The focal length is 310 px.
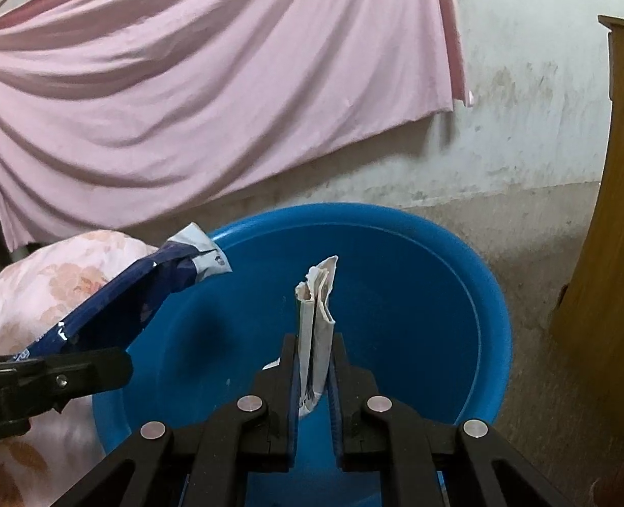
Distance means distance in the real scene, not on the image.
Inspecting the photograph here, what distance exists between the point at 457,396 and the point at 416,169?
1.061 meters

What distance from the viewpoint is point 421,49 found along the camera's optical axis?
760mm

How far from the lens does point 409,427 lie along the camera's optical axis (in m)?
0.065

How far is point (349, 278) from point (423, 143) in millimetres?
927

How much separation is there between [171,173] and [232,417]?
950 mm

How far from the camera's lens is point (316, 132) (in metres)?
0.884

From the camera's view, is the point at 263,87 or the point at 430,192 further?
the point at 430,192

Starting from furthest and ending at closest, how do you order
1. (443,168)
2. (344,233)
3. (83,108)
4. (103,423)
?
(443,168), (83,108), (344,233), (103,423)

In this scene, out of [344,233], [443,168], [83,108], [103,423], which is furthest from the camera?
[443,168]

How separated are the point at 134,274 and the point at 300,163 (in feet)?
2.826

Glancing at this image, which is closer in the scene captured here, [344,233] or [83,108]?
[344,233]

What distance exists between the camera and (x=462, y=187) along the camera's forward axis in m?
1.142

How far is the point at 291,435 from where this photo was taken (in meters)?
0.067

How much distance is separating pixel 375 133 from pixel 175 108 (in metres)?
0.619

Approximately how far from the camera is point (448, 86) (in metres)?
0.806

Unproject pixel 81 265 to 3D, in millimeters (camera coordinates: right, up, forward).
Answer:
(-209, -10, 228)

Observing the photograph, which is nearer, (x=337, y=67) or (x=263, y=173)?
(x=337, y=67)

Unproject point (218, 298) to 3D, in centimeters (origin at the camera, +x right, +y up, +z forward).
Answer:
(-8.7, -4.2, 28.0)

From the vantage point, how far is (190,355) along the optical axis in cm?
25.2

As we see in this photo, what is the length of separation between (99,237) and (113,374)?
0.235 m

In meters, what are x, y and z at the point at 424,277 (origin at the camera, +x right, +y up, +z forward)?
(0.084, -0.018, 0.223)

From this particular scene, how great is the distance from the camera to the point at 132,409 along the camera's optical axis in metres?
0.156

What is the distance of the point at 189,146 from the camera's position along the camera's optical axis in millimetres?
855
